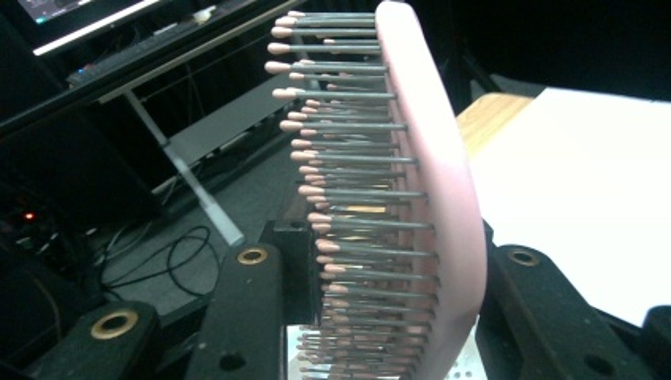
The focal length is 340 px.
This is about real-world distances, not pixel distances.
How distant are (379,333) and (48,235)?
5.671 ft

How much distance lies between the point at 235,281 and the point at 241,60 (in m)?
1.748

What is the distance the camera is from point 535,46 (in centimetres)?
120.2

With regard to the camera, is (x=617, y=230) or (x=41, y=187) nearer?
(x=617, y=230)

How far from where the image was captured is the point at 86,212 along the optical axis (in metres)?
1.579

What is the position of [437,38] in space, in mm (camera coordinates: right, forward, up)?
(412, 1382, 612)

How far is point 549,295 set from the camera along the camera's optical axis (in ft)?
0.205

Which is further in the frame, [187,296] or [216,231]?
[216,231]

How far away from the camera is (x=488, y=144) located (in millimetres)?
459

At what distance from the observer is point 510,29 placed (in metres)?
1.231

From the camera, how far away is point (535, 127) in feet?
1.492

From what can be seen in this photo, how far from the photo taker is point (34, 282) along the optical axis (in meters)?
1.082

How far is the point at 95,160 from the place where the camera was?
1.382 meters

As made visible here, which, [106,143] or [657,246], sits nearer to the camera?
[657,246]

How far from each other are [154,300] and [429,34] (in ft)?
5.012

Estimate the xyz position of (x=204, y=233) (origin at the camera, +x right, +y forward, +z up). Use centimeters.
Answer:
(-59.3, 155.9, -19.6)

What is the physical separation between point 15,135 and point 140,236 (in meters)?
1.069

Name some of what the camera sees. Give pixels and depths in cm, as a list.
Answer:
- pink hairbrush [428,159]: 6.5 cm
